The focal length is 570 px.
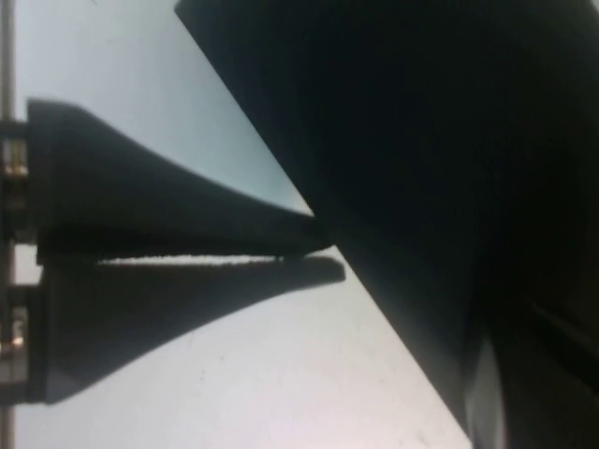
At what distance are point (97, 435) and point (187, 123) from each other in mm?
151

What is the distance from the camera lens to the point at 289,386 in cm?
20.9

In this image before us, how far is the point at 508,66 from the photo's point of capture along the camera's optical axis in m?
0.14

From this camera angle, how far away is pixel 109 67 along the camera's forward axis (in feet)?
0.70

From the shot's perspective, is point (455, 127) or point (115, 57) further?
point (115, 57)

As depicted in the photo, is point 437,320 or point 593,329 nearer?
point 593,329

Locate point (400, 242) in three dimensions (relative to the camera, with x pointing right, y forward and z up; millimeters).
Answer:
(29, 158, -2)

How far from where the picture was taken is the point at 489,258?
14.4 cm

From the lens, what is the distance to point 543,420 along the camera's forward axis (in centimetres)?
7.2

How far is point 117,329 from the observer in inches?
4.66

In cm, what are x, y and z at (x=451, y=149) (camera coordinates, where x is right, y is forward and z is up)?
(4.0, 14.8, 2.3)

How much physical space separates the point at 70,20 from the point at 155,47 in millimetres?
42

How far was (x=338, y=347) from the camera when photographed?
7.73 inches

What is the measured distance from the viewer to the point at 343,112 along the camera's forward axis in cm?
16.4

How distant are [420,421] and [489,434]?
0.09 m

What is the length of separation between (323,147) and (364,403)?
0.09 meters

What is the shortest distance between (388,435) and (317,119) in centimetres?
11.0

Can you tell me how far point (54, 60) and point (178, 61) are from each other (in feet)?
0.19

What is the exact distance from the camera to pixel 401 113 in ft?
0.51

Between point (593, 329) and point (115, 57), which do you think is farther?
point (115, 57)

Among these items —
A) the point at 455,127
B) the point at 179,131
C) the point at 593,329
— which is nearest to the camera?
the point at 593,329

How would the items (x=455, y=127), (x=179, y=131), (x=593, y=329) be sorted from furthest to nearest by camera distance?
(x=179, y=131) → (x=455, y=127) → (x=593, y=329)

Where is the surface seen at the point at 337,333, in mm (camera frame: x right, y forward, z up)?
(14, 195, -33)
